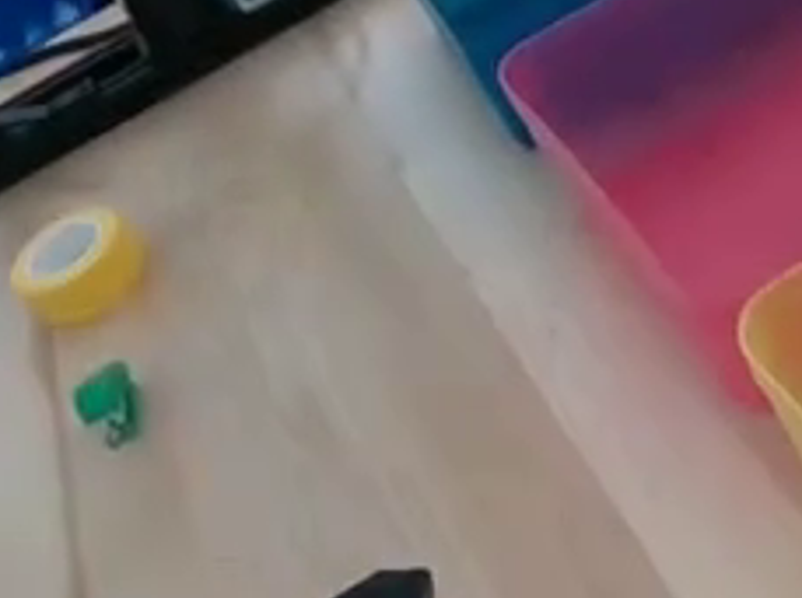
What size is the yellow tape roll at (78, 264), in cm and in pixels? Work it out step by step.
Physical size ≈ 5.9 cm
Opposite edges: (37, 308), (124, 222)
Size in the image = √((124 - 37)² + (308 - 222)²) = 122 px
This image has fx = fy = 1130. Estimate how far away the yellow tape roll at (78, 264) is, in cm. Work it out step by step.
Distance = focal length × physical size / size in the image = 1130 × 5.9 / 122 = 54.6 cm
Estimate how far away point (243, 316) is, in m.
0.508
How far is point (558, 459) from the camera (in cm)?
38.8
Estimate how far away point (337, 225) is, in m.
0.531
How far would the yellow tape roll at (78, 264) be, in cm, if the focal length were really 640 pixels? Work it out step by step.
Distance = focal length × physical size / size in the image = 640 × 5.9 / 122 = 31.0 cm
